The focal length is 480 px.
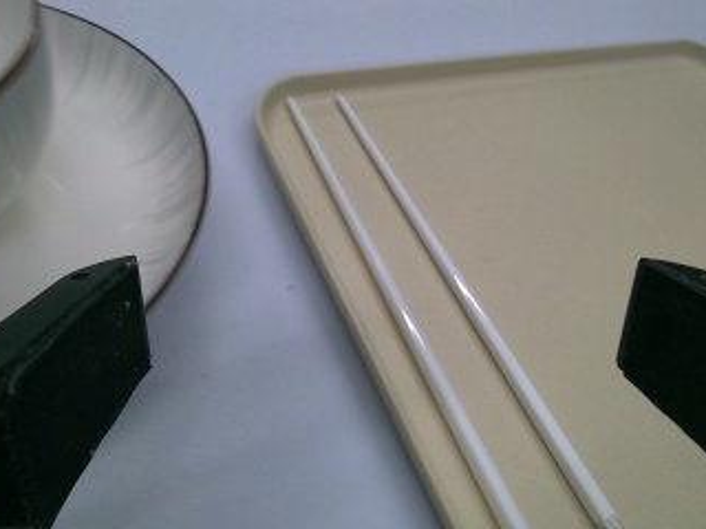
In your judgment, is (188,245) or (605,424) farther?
(605,424)

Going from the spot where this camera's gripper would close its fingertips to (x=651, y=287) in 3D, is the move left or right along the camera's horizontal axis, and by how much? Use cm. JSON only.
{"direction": "right", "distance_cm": 4.7}

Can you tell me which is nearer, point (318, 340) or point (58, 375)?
point (58, 375)

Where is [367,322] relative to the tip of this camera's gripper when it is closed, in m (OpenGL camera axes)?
(0.000, -0.015, -0.070)

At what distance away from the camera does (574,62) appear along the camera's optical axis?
1.065 ft

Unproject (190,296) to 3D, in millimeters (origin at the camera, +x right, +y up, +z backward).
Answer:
(-60, -12, -174)

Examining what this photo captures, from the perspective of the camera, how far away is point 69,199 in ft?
0.58

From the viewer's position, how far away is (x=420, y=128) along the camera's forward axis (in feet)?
0.84

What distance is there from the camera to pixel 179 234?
0.16 meters

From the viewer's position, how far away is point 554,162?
27.1 cm

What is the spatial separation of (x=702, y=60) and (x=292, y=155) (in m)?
0.35

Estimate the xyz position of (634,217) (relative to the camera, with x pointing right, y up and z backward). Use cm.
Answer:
(15.1, 2.6, -26.3)

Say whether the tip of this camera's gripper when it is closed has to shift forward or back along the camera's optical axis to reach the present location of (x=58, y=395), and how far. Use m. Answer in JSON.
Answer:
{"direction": "back", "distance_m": 0.050}

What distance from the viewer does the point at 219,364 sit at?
6.44 inches

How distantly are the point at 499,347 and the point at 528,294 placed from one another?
0.119 ft

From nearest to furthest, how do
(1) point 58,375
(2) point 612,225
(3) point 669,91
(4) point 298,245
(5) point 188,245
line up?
(1) point 58,375, (5) point 188,245, (4) point 298,245, (2) point 612,225, (3) point 669,91

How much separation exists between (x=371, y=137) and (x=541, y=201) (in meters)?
0.09

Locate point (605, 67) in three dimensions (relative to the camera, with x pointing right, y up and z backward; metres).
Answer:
(0.177, 0.138, -0.341)

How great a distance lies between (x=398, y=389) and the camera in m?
0.17

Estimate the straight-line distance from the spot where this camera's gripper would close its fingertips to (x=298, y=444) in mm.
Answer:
71

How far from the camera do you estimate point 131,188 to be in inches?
7.12

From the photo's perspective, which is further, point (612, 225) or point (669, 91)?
point (669, 91)

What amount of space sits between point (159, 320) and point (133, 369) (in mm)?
86

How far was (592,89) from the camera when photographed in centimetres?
32.3

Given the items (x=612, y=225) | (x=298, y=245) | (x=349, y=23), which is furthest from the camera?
(x=349, y=23)

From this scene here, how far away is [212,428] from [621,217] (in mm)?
230

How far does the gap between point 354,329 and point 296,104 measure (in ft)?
0.40
